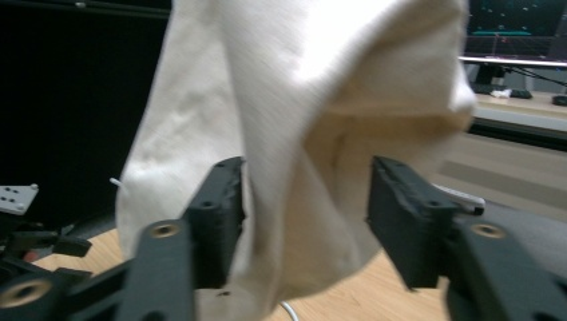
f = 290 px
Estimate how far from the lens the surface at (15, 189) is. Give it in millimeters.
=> approx. 337 mm
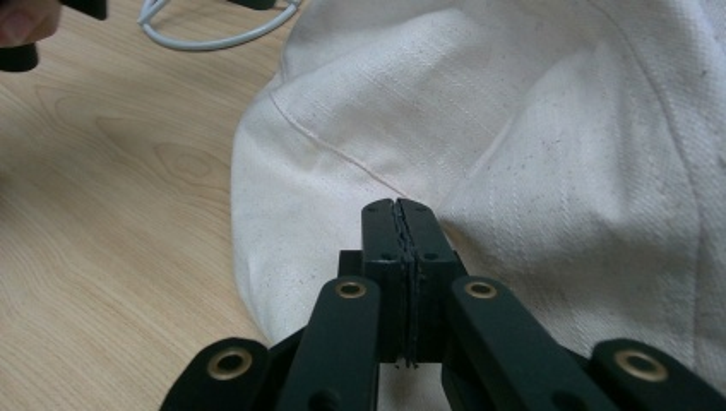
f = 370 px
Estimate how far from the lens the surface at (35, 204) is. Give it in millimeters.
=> approx. 206 mm
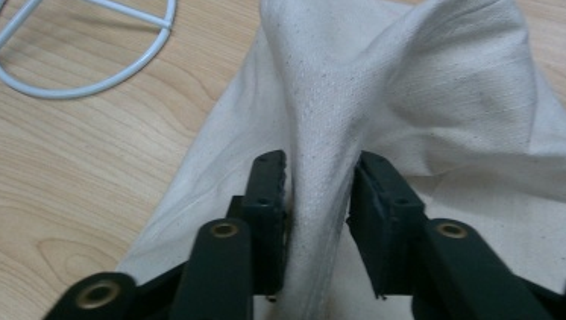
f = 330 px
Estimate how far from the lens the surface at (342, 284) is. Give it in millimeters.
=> approx. 166 mm
